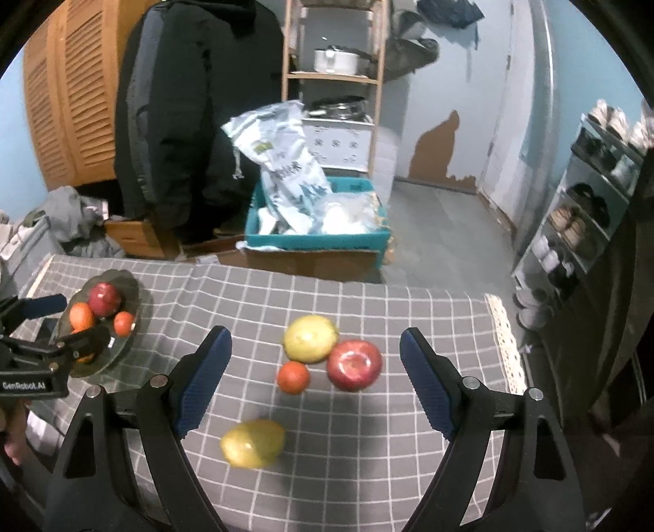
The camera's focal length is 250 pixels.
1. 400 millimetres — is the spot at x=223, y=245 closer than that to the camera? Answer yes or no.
No.
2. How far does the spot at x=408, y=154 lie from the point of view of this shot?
1489 millimetres.
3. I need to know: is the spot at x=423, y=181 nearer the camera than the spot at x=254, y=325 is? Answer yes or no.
No.
